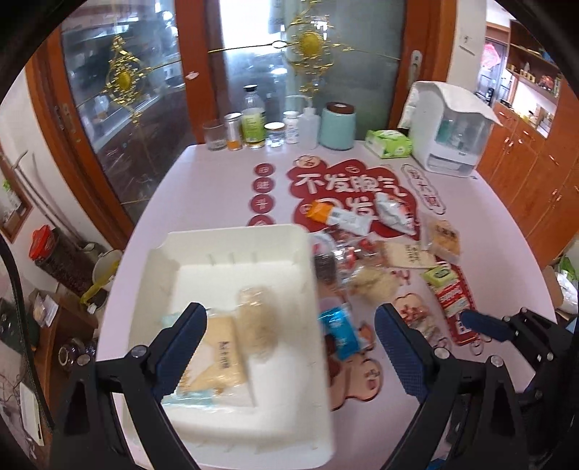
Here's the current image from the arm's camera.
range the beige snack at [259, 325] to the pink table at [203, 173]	46.1 centimetres
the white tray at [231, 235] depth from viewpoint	32.9 centimetres
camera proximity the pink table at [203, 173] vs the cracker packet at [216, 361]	the cracker packet
